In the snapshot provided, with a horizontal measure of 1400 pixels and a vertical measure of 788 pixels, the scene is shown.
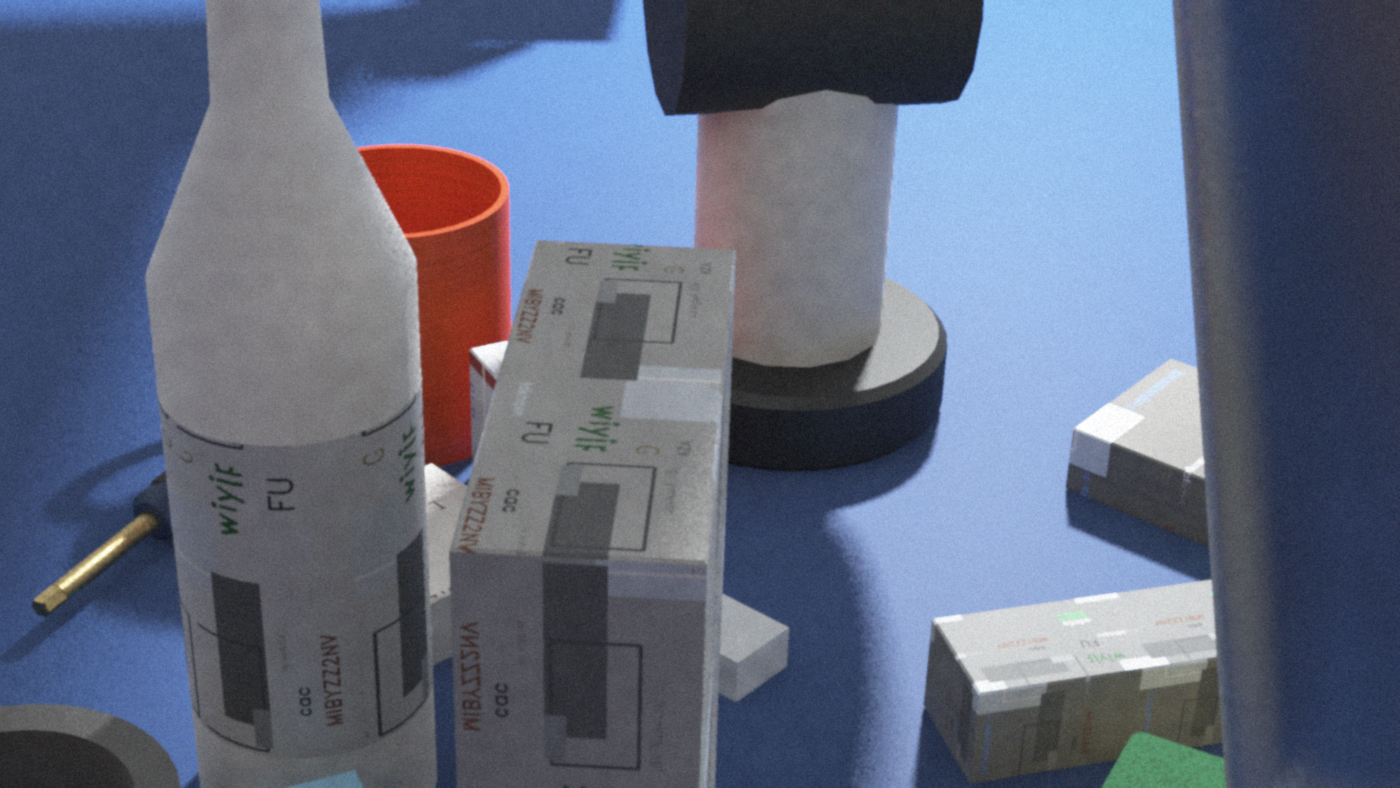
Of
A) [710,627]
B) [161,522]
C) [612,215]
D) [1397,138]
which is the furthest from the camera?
[612,215]

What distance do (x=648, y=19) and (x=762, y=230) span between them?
9.9 cm

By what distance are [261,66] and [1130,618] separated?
0.350 metres

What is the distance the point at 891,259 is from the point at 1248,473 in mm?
638

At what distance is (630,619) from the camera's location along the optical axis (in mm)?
485

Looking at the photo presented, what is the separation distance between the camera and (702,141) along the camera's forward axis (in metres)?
0.877

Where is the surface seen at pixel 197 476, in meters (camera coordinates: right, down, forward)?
(-0.143, 0.023, 0.618)

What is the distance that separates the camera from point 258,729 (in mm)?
655

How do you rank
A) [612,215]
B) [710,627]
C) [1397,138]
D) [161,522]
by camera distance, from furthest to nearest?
[612,215]
[161,522]
[710,627]
[1397,138]

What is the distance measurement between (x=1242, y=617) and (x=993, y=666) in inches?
10.56

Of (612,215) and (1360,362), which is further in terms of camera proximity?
(612,215)

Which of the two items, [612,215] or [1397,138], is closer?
[1397,138]

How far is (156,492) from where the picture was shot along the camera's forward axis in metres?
0.821

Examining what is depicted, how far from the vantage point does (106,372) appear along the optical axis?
945 millimetres

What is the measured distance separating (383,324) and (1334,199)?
0.294 meters

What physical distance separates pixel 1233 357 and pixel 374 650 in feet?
1.032

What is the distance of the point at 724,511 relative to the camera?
2.099ft

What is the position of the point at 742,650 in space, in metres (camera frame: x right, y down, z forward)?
(0.015, 0.089, 0.752)

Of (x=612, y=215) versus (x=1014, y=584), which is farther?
(x=612, y=215)

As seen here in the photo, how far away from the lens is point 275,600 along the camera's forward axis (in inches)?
24.83

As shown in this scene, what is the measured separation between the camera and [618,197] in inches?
44.06

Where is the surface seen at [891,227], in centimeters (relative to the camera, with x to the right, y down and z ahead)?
(9.6, -8.4, 109.7)

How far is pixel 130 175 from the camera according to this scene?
112.6 cm
